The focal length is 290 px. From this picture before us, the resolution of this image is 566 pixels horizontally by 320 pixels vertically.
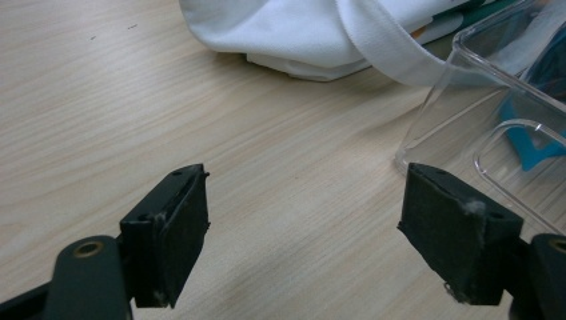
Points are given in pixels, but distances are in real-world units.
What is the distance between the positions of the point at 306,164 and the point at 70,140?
0.493 ft

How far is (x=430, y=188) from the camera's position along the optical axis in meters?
0.082

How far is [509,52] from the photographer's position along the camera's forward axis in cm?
23.3

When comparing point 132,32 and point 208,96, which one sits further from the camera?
point 132,32

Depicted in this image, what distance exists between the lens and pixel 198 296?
5.16 inches

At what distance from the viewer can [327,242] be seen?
5.79 inches

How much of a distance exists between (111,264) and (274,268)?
0.301 ft

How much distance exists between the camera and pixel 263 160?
176 millimetres

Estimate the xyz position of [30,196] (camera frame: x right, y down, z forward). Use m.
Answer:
(-0.140, 0.020, 0.159)

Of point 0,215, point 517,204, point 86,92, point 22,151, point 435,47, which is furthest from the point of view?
point 435,47

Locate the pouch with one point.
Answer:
(534,142)

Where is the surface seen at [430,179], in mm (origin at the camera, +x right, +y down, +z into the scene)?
(43, 6, 83)

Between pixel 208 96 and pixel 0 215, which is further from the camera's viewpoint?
pixel 208 96

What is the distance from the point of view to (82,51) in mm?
237

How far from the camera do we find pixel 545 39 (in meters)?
0.243

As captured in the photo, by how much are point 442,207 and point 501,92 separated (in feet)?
0.191

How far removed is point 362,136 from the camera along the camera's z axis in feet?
0.617

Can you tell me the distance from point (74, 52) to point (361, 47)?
22.9cm

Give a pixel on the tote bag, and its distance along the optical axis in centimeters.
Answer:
[301, 32], 19.0 centimeters
